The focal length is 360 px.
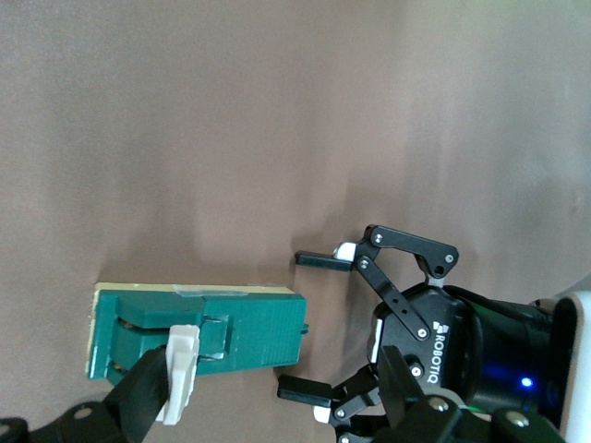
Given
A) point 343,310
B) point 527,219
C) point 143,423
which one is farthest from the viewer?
point 527,219

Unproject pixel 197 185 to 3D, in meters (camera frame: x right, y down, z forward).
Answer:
(-0.061, -0.022, 0.217)

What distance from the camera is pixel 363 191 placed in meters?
0.282

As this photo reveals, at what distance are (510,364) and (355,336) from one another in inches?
4.60

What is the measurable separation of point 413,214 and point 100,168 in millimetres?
241

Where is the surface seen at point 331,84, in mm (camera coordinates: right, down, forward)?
(24, -99, 256)

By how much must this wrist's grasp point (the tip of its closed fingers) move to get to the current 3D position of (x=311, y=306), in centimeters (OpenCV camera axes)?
(2.1, 0.3, 10.5)

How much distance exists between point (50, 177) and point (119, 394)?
4.81 inches

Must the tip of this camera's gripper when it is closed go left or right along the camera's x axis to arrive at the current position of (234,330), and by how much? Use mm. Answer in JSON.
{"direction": "left", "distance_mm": 25}

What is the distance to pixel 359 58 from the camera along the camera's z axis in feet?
0.871

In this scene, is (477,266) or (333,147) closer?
(333,147)

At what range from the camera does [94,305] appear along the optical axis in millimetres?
183

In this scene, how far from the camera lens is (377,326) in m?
0.237

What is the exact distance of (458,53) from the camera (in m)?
0.318

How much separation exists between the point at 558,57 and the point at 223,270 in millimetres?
438

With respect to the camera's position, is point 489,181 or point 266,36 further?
point 489,181

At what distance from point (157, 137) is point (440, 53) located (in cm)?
24.8

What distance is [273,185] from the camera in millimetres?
242

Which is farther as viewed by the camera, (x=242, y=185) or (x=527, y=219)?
(x=527, y=219)

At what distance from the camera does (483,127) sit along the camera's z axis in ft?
1.139

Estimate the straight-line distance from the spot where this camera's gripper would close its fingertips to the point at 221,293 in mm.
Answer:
59

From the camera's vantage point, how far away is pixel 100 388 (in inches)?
7.92

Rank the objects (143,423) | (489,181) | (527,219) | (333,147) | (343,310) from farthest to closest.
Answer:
(527,219) → (489,181) → (343,310) → (333,147) → (143,423)

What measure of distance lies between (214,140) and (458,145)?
0.759 feet

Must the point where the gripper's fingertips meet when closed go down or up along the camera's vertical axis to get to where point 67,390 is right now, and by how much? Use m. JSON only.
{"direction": "down", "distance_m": 0.032}

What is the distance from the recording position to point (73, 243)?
187 mm

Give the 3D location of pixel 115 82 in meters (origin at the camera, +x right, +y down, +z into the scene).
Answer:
(-0.097, -0.075, 0.189)
